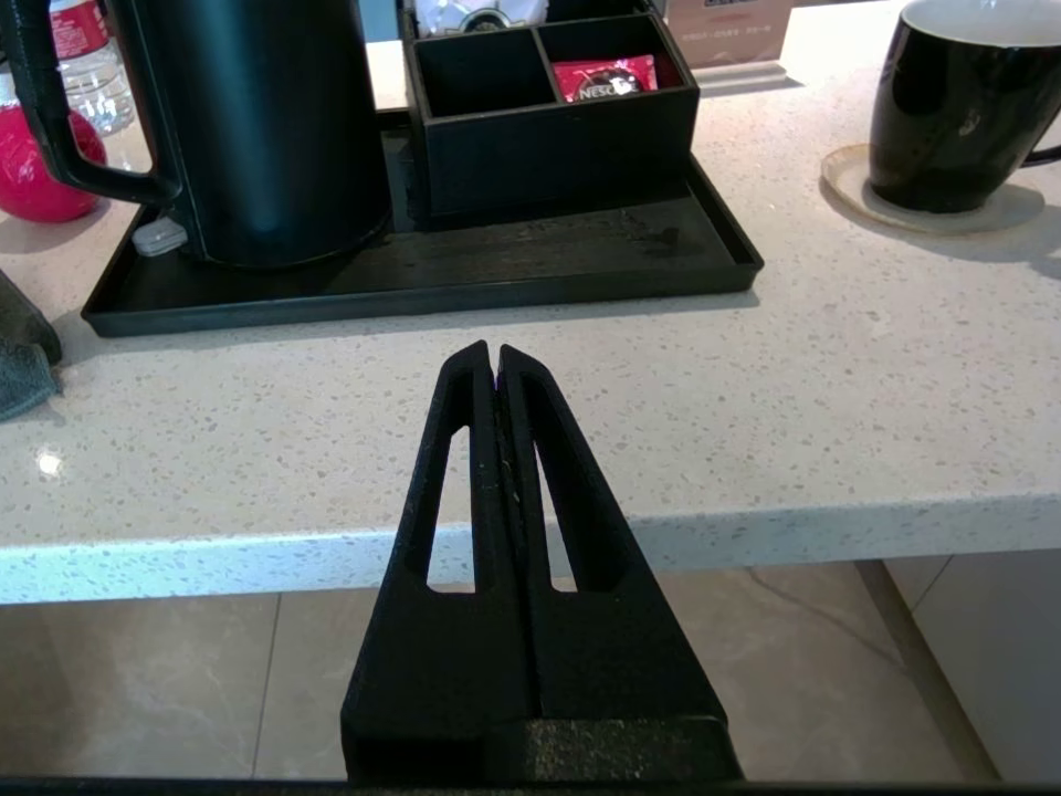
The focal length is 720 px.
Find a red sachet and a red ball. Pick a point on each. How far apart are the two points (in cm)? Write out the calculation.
Red sachet: pixel (590, 79), depth ≈ 46.1 cm
Red ball: pixel (20, 186), depth ≈ 42.5 cm
Offset in the image plane ≈ 35.7 cm
Depth offset = 46.1 − 42.5 = 3.6 cm
Total distance = √(offset in the image plane² + depth offset²) = √(35.7² + 3.6²) = 35.9 cm
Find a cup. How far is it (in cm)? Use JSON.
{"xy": [988, 64], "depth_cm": 35.0}
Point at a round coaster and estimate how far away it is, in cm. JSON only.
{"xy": [1012, 206], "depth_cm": 41.5}
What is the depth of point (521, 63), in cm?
46.3
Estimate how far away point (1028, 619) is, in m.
0.828
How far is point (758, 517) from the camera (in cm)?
28.5
